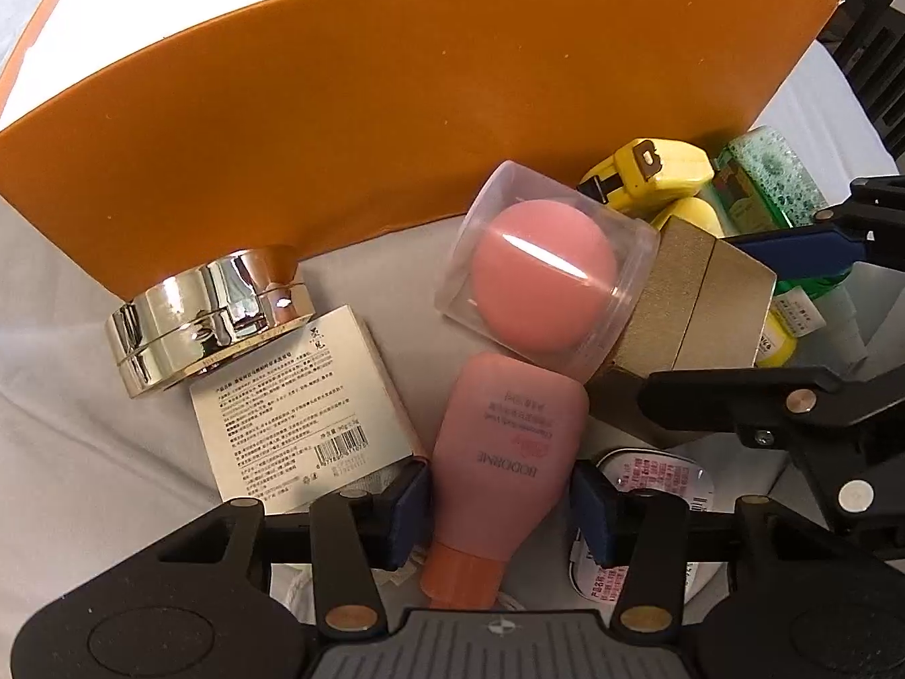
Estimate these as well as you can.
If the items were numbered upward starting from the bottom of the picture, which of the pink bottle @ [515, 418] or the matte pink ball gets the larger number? The matte pink ball.
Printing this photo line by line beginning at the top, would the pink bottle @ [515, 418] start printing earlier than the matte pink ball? No.
